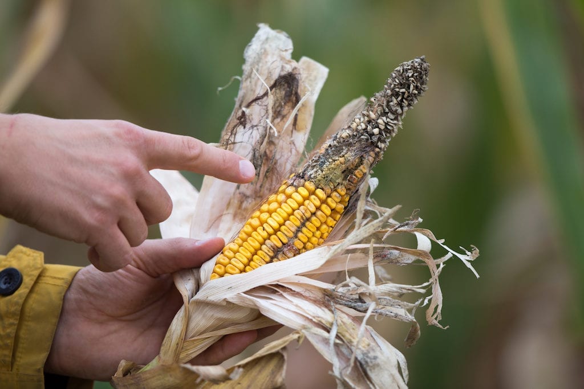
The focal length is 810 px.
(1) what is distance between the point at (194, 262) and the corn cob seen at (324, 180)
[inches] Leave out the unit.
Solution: 3.9
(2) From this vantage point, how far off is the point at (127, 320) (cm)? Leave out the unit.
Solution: 55.0
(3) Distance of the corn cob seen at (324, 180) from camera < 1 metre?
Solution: yes
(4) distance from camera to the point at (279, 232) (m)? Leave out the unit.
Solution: 0.505
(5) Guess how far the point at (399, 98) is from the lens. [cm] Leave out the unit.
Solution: 49.3
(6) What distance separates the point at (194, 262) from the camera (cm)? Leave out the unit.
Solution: 51.5
